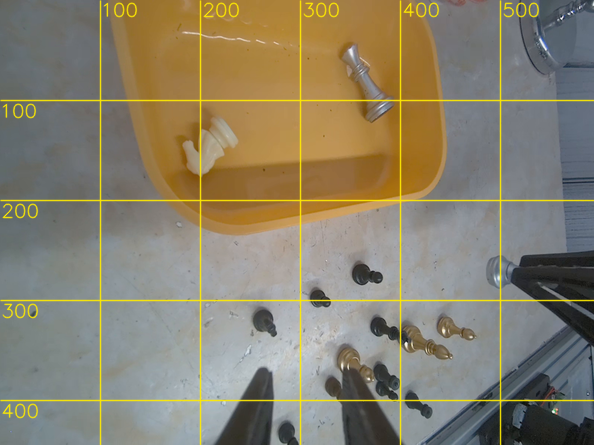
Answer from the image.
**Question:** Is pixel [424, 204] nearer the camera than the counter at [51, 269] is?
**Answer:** No

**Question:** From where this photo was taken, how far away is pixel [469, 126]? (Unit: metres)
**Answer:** Around 0.352 meters

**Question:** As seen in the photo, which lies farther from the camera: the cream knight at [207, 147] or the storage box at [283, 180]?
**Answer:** The storage box

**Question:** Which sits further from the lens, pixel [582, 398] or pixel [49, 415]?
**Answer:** Pixel [582, 398]

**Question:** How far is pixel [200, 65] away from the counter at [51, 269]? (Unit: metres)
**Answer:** Around 0.170 meters

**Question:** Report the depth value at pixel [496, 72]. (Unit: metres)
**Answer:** Around 0.385 meters

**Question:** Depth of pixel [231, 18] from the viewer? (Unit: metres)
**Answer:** Around 0.197 meters

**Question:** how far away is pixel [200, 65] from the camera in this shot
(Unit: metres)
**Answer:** Around 0.200 meters

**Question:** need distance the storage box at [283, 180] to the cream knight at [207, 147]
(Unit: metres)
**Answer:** Around 0.069 meters

